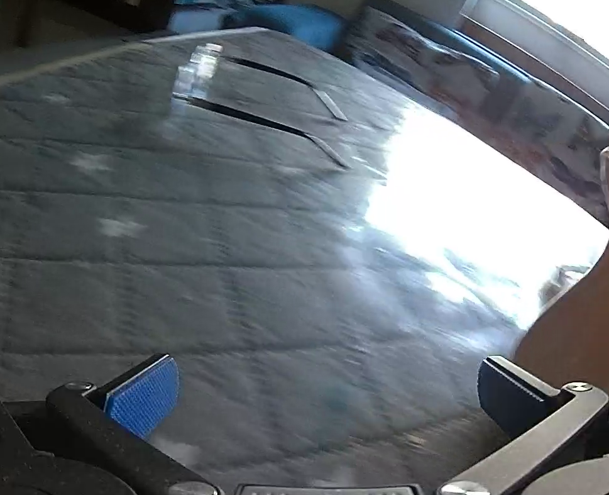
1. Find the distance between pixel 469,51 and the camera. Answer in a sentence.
Pixel 469,51 has a depth from the camera of 1724 millimeters.
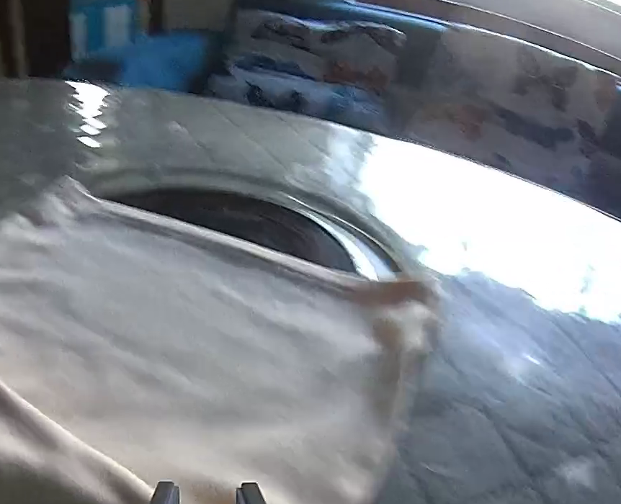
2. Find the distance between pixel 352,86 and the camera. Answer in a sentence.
Pixel 352,86 has a depth from the camera of 1726 millimeters.
